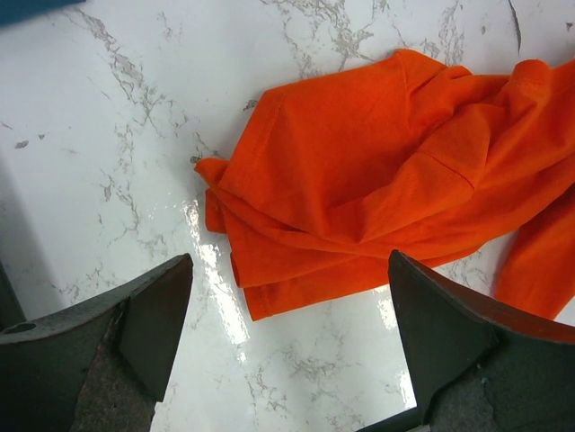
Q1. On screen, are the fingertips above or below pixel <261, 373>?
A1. above

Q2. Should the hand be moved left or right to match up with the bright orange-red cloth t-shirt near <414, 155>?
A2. right

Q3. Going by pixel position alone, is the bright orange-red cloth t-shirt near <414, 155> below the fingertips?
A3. no

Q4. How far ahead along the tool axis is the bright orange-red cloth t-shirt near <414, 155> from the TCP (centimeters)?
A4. roughly 11.7 cm

